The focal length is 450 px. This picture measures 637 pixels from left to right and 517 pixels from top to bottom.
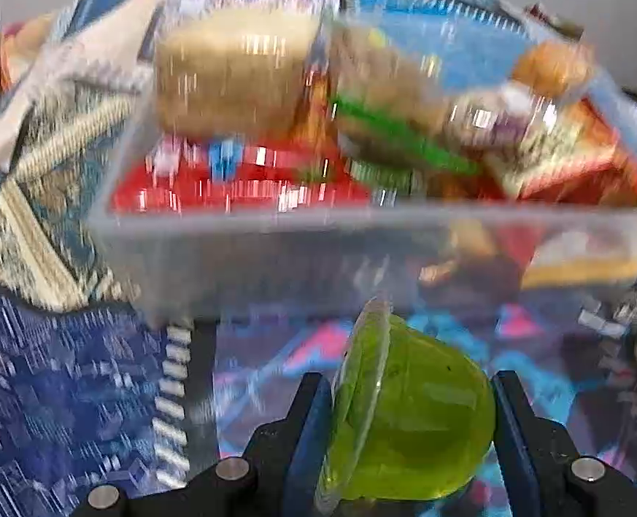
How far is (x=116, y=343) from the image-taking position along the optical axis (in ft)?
0.63

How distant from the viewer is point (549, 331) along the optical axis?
18.8 centimetres

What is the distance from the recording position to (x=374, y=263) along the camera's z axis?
165 mm

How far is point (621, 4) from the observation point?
123.6 centimetres

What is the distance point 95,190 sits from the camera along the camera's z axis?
259 millimetres

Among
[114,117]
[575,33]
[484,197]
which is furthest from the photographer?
[575,33]

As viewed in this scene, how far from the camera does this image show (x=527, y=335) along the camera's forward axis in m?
0.19

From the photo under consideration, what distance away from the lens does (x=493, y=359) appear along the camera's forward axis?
0.18 metres

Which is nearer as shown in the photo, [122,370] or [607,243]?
[607,243]

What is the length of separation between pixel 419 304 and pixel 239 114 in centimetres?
10.9

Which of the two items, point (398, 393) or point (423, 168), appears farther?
point (423, 168)

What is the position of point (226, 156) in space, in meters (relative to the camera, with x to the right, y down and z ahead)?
(-0.034, -0.036, 0.157)

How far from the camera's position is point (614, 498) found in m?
0.06

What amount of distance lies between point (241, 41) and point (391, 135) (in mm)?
69

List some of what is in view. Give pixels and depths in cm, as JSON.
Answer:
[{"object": "green jelly cup", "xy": [411, 419], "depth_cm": 8.7}]

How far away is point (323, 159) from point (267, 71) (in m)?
0.04

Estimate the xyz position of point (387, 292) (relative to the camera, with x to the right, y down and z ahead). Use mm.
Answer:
(28, 14, 183)

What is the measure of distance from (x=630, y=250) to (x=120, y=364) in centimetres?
23.6
